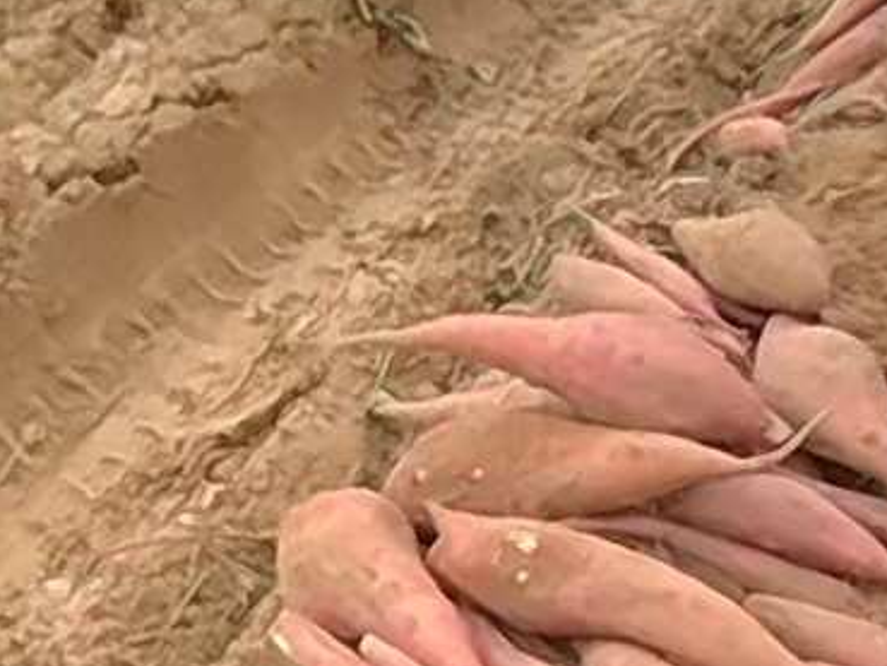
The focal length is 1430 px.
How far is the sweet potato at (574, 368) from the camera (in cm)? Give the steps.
Edge pixels: (351, 337), (789, 428)
Actual span ≈ 31.0 cm
Span in pixels = √((789 - 351)² + (428 - 337)²) = 447 px
Depth = focal length × actual span / span in pixels = 1430 × 31.0 / 447 = 99.2 cm
